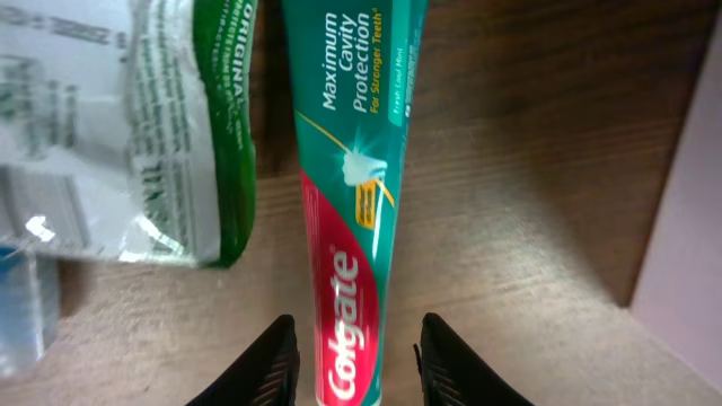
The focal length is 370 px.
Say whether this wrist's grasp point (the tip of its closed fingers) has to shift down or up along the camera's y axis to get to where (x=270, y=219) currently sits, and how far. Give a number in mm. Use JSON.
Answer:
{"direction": "up", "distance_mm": 29}

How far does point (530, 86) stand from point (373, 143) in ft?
0.16

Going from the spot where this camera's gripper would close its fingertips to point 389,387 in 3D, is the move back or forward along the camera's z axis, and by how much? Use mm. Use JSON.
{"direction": "forward", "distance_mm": 42}

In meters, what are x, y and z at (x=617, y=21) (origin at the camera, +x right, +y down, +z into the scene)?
(0.066, -0.047, 0.094)

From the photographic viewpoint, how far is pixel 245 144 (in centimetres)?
7.4

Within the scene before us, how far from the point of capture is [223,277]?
0.359 ft

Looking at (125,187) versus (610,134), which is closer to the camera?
(125,187)

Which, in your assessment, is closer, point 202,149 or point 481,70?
point 202,149

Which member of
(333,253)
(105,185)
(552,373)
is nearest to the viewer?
(105,185)

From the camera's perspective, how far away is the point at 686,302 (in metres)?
0.11

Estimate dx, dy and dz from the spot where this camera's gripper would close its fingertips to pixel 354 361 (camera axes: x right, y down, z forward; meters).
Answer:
(-0.001, 0.010, 0.005)

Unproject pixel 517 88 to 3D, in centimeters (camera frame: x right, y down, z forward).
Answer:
(4.1, -3.1, 9.7)

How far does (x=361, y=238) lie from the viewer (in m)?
0.09

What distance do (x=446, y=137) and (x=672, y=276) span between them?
9.0 cm

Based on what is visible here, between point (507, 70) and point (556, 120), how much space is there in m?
0.02

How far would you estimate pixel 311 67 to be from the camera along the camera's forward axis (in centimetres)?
7.8

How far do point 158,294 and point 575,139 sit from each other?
0.13 metres

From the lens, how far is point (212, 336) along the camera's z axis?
0.12m

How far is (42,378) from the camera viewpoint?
11.5 centimetres

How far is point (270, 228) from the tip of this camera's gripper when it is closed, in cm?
3.8

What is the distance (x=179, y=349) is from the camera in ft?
0.39

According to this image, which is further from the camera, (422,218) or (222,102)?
(422,218)

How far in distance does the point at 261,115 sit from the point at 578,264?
11.3 centimetres

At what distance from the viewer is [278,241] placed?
10.7cm

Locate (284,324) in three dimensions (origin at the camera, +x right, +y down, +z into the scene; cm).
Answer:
(-1.8, 2.8, 8.6)

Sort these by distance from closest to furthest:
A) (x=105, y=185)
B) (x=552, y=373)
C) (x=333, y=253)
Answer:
(x=105, y=185) → (x=333, y=253) → (x=552, y=373)

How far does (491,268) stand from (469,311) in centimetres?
1.8
